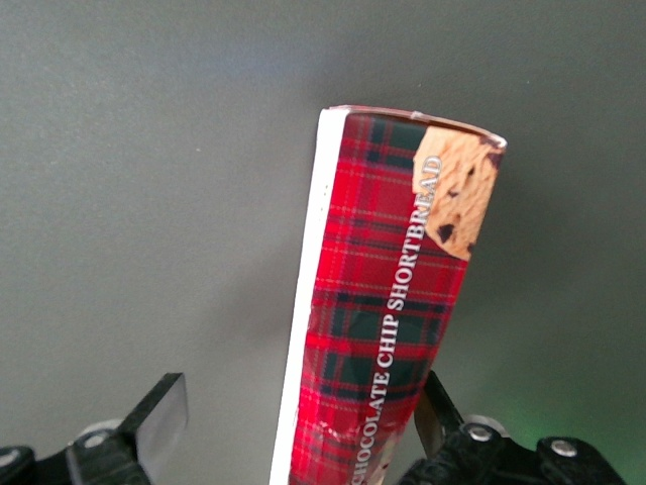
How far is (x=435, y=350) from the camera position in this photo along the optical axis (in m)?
0.111

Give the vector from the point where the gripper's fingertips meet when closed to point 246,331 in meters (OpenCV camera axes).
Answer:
(-0.026, -0.012, 0.027)

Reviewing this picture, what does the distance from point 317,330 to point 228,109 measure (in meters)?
0.102

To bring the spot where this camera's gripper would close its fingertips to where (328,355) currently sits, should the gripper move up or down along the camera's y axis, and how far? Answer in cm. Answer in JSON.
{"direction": "up", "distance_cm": 2.4}

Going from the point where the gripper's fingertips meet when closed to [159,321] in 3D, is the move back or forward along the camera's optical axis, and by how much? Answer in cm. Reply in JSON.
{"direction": "forward", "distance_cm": 1.9}

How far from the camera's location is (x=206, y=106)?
0.157 m

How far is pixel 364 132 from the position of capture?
0.301ft

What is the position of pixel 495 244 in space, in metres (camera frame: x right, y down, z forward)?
(0.085, -0.002, 0.196)

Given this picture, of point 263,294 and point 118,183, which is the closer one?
point 118,183

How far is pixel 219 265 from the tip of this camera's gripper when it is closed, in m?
0.059

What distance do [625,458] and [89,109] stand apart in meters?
0.366

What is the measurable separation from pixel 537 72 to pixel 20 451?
225mm

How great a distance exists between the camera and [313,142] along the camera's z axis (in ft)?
0.548

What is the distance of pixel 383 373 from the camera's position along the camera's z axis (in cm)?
10.7

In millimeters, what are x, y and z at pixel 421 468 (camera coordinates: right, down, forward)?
(21, 47, 84)

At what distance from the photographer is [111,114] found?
15.3cm

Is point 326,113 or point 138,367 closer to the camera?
point 326,113

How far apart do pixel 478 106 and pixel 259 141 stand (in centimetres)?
9.7

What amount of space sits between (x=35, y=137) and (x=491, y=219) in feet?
0.655

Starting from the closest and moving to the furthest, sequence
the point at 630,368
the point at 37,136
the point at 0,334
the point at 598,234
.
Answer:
1. the point at 37,136
2. the point at 0,334
3. the point at 598,234
4. the point at 630,368

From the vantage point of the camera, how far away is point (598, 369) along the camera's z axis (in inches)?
9.14

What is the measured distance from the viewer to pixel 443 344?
0.210 meters

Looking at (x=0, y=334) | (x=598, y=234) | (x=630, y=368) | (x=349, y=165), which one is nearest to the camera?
(x=349, y=165)

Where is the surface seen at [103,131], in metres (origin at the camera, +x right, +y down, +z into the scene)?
(-0.088, -0.046, 0.154)

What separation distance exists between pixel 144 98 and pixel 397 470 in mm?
240

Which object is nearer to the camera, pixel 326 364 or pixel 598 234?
pixel 326 364

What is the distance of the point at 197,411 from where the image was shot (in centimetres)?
20.1
